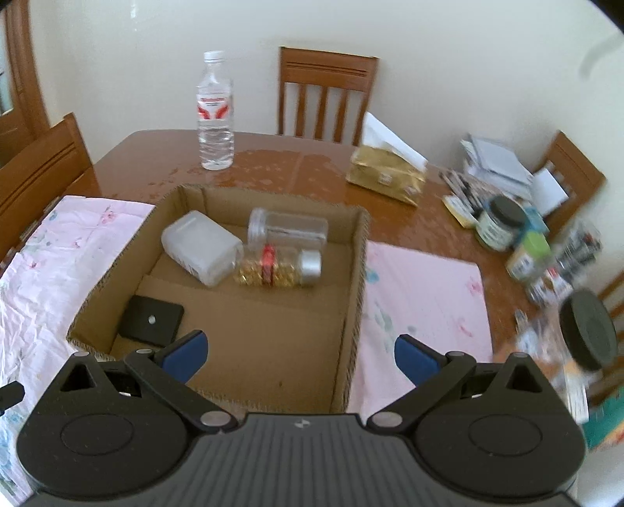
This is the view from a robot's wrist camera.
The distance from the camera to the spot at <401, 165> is 44.6 cm.
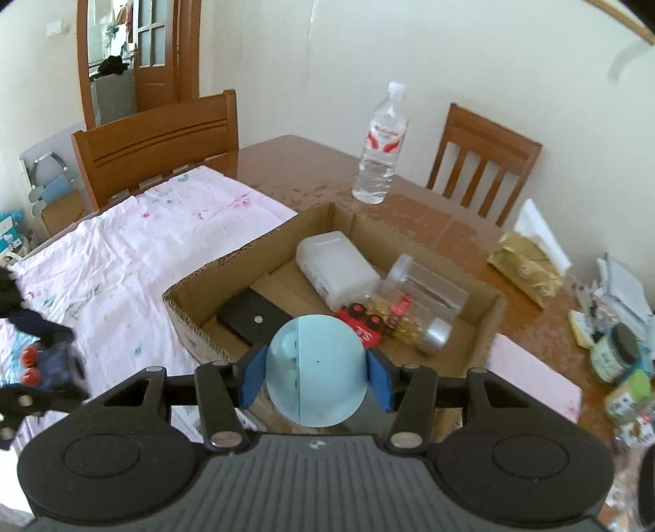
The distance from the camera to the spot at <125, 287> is 32.7 cm.
